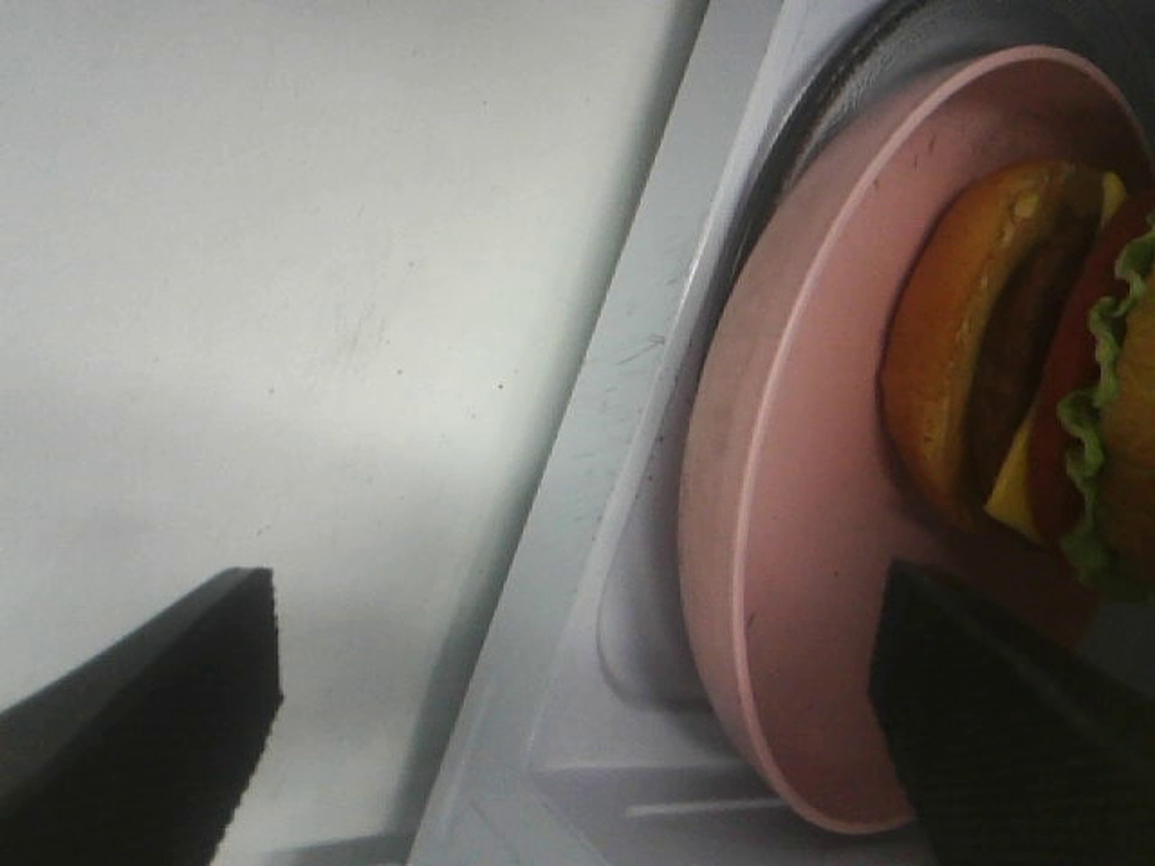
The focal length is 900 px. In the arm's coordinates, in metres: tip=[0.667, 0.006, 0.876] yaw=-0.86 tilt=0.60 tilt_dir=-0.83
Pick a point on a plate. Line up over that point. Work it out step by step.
Plate: at (794, 489)
Spot straight below the gripper: (284, 386)
Error right in the image ≈ 0.120 m
Error up in the image ≈ -0.037 m
Image right, in the arm's axes = (cos(yaw), sin(yaw)) = (cos(-0.86), sin(-0.86)) = (0.652, -0.758)
Image up, in the arm's axes = (-sin(yaw), cos(yaw)) = (0.758, 0.652)
Move = error right × image right + error up × image up = 0.120 × (0.652, -0.758) + (-0.037) × (0.758, 0.652) = (0.050, -0.115) m
Goal = tip + move = (0.667, 0.006) + (0.050, -0.115) = (0.717, -0.109) m
Length of the move = √(0.050² + (-0.115)²) = 0.125 m
Lined up already (within 0.02 m)? 0.125 ≥ 0.02, so no
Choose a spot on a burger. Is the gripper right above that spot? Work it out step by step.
Burger: at (1011, 361)
Spot straight below the gripper: (284, 386)
Error right in the image ≈ 0.153 m
Error up in the image ≈ 0.004 m
Image right, in the arm's axes = (cos(yaw), sin(yaw)) = (cos(-0.86), sin(-0.86)) = (0.652, -0.758)
Image up, in the arm's axes = (-sin(yaw), cos(yaw)) = (0.758, 0.652)
Move = error right × image right + error up × image up = 0.153 × (0.652, -0.758) + 0.004 × (0.758, 0.652) = (0.103, -0.113) m
Goal = tip + move = (0.667, 0.006) + (0.103, -0.113) = (0.770, -0.107) m
Length of the move = √(0.103² + (-0.113)²) = 0.153 m
Lined up (within 0.02 m)? 0.153 ≥ 0.02, so no
